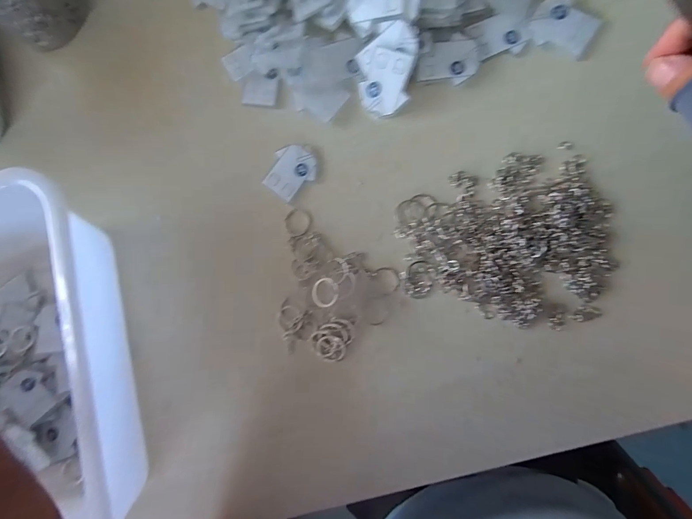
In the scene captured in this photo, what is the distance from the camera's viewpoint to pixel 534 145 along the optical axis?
27.6 centimetres

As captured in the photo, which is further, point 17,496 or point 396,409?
point 396,409

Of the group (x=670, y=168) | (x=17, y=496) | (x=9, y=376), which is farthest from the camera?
(x=9, y=376)

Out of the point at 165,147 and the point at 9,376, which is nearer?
the point at 9,376

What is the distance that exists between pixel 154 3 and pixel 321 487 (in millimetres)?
587

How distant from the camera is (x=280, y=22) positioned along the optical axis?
1.025 ft

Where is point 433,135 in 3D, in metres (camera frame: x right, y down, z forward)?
(0.077, -0.108, 0.291)

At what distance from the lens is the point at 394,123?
0.295m

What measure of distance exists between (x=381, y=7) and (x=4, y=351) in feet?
1.586

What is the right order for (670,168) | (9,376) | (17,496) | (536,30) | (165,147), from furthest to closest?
(165,147) > (9,376) > (536,30) > (670,168) > (17,496)

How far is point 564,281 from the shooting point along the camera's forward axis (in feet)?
0.866

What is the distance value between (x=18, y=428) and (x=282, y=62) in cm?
42.7

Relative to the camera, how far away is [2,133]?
37.0 centimetres

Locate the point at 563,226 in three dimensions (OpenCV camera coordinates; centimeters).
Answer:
(16.9, -2.6, 25.8)

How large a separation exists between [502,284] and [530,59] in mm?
191

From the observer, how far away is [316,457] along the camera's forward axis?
279 millimetres

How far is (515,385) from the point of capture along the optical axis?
10.36 inches

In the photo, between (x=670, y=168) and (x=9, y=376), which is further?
(x=9, y=376)

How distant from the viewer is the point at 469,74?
0.282 meters

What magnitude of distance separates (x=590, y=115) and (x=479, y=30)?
116mm

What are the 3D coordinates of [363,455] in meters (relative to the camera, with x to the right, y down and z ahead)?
(0.014, 0.161, 0.274)

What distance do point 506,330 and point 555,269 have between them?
6.1cm

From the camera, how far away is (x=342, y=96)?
303 mm
